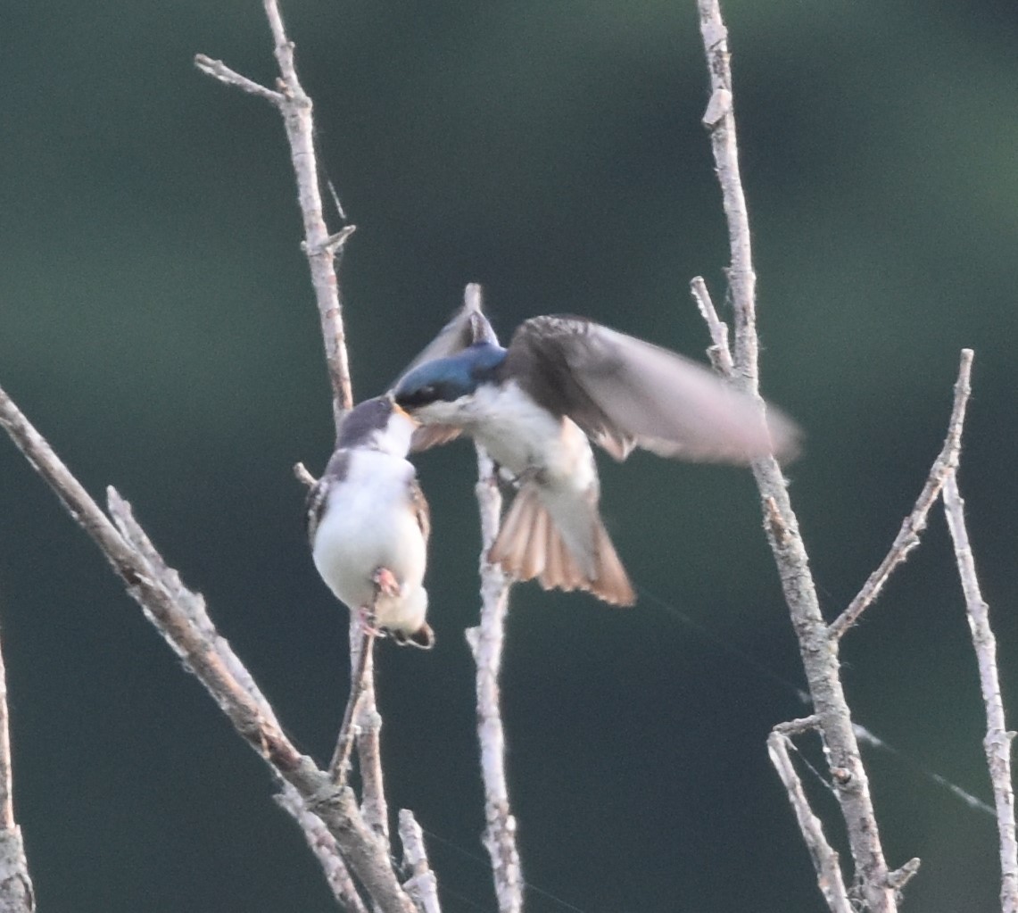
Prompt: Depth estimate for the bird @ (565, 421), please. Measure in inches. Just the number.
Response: 39.3

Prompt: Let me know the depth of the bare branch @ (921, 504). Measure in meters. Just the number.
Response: 0.806

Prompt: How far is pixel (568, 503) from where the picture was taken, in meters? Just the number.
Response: 1.024

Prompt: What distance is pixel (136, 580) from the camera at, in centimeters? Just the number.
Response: 65.6

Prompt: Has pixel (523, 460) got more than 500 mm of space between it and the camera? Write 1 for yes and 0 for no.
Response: 1

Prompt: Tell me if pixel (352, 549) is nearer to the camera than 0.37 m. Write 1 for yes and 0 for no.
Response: 0

